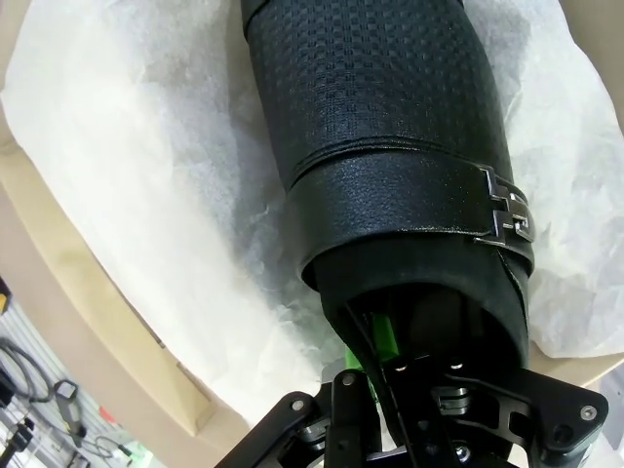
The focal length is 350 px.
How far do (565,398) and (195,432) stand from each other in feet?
1.301

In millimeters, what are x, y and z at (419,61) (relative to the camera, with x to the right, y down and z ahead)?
(29, -55, 90)

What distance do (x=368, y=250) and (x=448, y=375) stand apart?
48mm

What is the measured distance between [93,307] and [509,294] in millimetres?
305

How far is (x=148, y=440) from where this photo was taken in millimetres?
394

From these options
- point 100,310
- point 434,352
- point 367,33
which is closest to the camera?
point 367,33

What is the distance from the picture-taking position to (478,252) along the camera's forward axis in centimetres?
9.1

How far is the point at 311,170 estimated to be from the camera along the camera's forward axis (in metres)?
0.097

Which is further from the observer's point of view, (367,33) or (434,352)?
(434,352)

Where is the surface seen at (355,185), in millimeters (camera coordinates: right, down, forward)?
(9, -17, 91)

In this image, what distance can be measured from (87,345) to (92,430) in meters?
0.473

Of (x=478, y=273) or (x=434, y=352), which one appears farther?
(x=434, y=352)

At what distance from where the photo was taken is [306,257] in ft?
0.326

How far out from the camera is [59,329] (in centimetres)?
31.9

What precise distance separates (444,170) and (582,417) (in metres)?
0.080

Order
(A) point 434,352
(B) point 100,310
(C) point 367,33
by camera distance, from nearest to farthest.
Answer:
1. (C) point 367,33
2. (A) point 434,352
3. (B) point 100,310

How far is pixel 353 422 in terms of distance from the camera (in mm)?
91

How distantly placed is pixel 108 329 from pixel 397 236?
11.23 inches

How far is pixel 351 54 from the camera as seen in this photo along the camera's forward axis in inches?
3.55

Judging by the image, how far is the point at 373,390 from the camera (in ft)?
0.359

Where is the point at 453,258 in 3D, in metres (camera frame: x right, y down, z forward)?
(0.036, 0.002, 0.089)

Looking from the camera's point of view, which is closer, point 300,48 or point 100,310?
point 300,48

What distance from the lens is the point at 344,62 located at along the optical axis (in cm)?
9.1
